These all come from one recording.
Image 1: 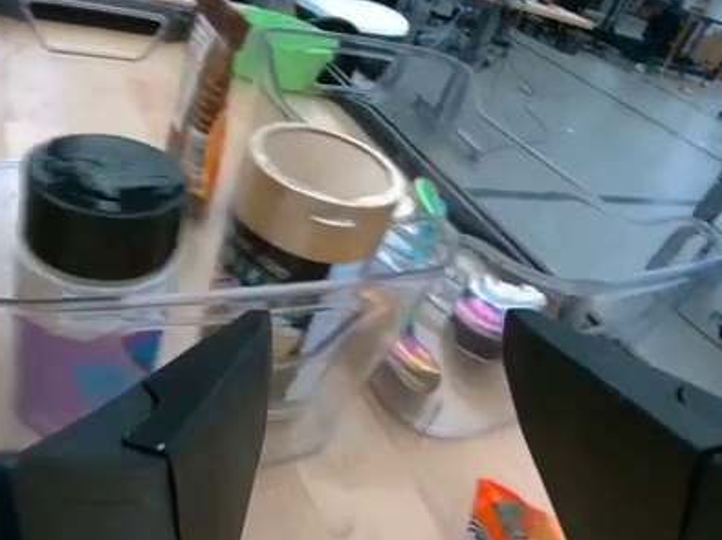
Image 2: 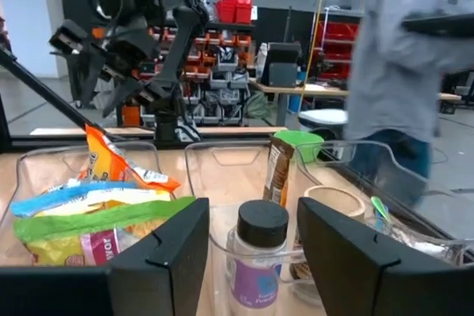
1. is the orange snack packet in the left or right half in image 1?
right
